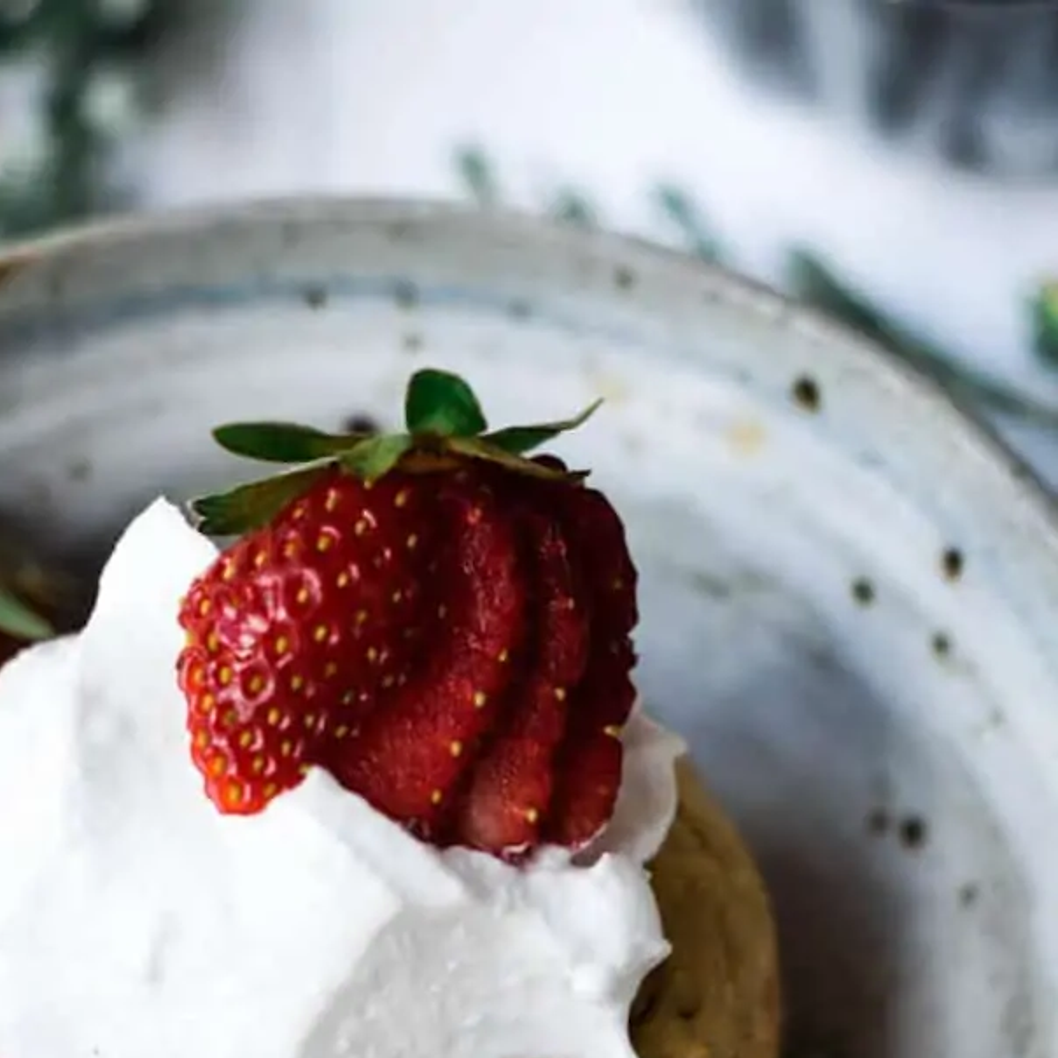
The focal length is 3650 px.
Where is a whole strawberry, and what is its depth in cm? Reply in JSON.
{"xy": [419, 629], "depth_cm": 28.6}
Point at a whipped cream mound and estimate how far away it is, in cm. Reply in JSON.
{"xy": [275, 941], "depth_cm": 29.0}
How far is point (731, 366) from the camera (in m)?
0.340
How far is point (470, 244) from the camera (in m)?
0.342
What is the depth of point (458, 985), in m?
0.292
